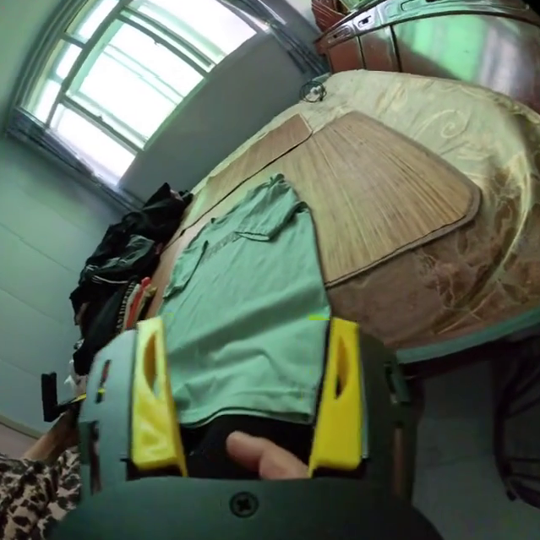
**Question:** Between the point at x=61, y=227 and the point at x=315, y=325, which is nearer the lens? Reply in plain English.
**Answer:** It's the point at x=315, y=325.

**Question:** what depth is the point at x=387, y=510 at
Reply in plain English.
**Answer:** Somewhere near 0.03 m.

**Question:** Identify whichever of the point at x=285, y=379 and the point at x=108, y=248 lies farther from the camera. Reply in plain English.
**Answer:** That would be the point at x=108, y=248.

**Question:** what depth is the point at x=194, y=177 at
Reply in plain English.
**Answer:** 2.56 m.

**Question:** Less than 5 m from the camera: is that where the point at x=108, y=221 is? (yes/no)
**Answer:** yes

